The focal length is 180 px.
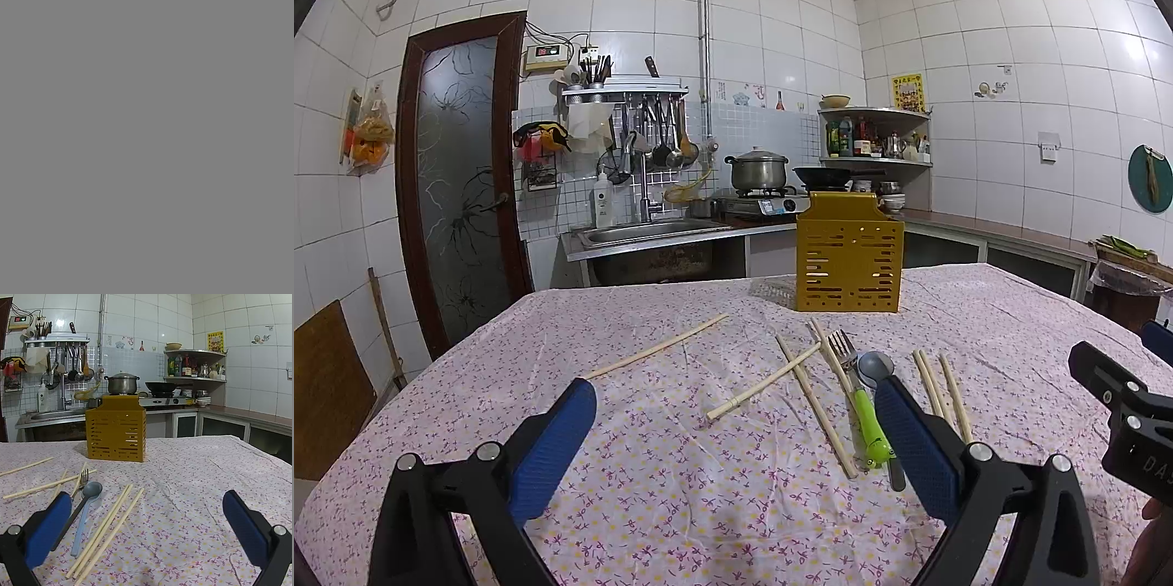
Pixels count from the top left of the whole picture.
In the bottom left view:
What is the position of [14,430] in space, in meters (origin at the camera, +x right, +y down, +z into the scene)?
(-1.162, -0.086, 1.314)

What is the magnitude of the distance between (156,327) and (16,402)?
1.71 meters

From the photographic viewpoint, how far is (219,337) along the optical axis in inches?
73.81

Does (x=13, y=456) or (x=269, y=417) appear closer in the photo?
(x=13, y=456)

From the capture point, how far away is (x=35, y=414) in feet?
3.97

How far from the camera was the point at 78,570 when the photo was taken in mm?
153

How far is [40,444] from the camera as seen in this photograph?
58.2 centimetres

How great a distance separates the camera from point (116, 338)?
1.64 metres

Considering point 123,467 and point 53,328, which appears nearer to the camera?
point 123,467

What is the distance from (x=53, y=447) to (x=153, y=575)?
1.705 feet

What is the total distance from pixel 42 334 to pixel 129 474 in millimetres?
1495

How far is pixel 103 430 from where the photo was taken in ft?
1.50

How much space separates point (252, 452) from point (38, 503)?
57.7cm

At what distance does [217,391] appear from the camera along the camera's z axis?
206.8 centimetres

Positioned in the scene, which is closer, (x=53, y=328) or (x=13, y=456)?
(x=13, y=456)

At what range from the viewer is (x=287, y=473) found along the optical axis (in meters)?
0.35

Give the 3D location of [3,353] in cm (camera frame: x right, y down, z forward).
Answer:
(-122.2, -74.0, 107.3)
